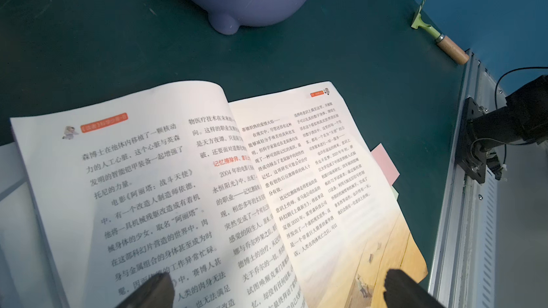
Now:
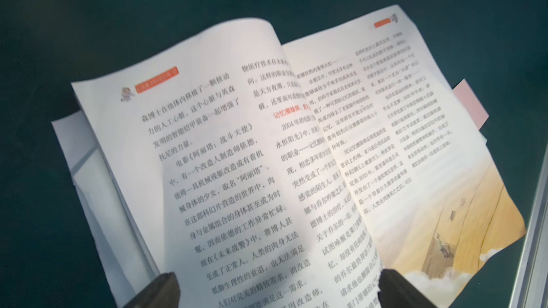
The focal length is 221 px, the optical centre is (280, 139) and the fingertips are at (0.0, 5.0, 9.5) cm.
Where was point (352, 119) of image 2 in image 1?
[288, 170]
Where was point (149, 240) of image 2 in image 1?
[68, 283]
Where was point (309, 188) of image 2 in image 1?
[240, 230]
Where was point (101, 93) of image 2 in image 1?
[42, 129]
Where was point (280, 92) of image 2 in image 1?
[221, 144]
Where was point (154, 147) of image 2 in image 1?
[90, 185]
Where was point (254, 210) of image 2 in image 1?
[185, 251]
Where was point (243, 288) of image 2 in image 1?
out of view
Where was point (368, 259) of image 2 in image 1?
[290, 298]
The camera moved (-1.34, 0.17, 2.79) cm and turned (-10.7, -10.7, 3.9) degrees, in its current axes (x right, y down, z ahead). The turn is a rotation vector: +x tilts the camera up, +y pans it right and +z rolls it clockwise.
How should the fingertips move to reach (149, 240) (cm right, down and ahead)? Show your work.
In image 1: (68, 283)
Lens distortion: small
With the camera's turn undone = (68, 283) rotated by (10.7, 10.7, -3.9) degrees = (156, 226)
Parallax in y = 226 - 240 = -14 px
Pixels from centre = 226 - 139 = 87 px
Depth = (focal length · move down - pixels from centre · move ahead) / parallax = (221 · 0.17 - 87 · 2.79) / (-14) = (37.57 - 242.73) / (-14) = -205.16 / (-14) = 14.7 cm
Right of the camera ≈ -8.8 cm
Down from the camera ≈ 6.3 cm
From the fingertips = (right, down, depth) - fingertips = (-8.8, 6.3, 14.7) - (0.0, 5.0, 9.5) = (-8.8, 1.3, 5.2) cm
Would closing now pinch that exact spot? no
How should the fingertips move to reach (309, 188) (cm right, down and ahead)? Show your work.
In image 1: (240, 230)
Lens distortion: small
With the camera's turn undone = (240, 230) rotated by (10.7, 10.7, -3.9) degrees = (287, 185)
Parallax in x = 287 - 309 = -22 px
Pixels from centre = 287 - 280 = 7 px
Depth = (focal length · move right - pixels from centre · move ahead) / parallax = (221 · (-1.34) - 7 · 2.79) / (-22) = (-296.14 - 19.53) / (-22) = -315.67 / (-22) = 14.3 cm
Right of the camera ≈ 1.9 cm
Down from the camera ≈ 3.0 cm
From the fingertips = (right, down, depth) - fingertips = (1.9, 3.0, 14.3) - (0.0, 5.0, 9.5) = (1.9, -2.0, 4.8) cm
Would closing now pinch that exact spot? no
